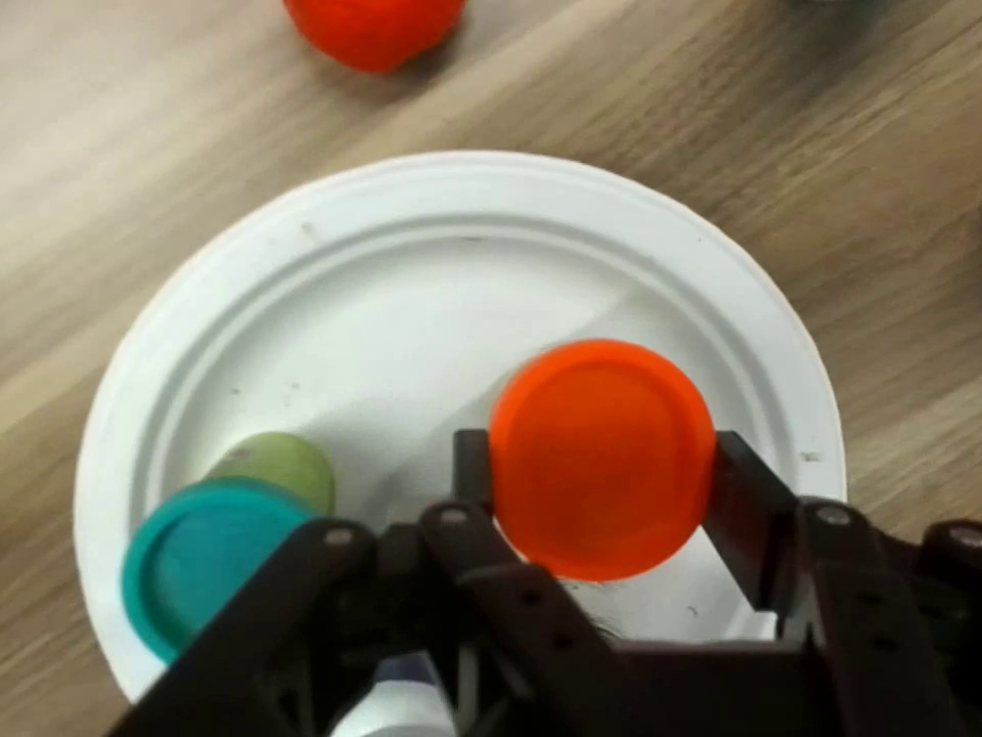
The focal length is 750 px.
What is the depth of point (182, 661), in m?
0.091
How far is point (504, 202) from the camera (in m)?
0.188
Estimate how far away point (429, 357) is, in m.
0.218
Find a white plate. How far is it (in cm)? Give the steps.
Location: (342, 329)
Edge pixels: (77, 481), (773, 285)
Span in pixels = √((773 - 77)² + (481 - 285)²) = 723 px
True span ≈ 19.4 cm
Distance from the camera = focal length × true span / span in pixels = 750 × 19.4 / 723 = 20.1 cm
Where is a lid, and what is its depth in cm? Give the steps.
Location: (601, 423)
Edge pixels: (602, 340), (602, 579)
Span in pixels = 579 - 340 = 239 px
True span ≈ 5.2 cm
Distance from the camera = focal length × true span / span in pixels = 750 × 5.2 / 239 = 16.3 cm
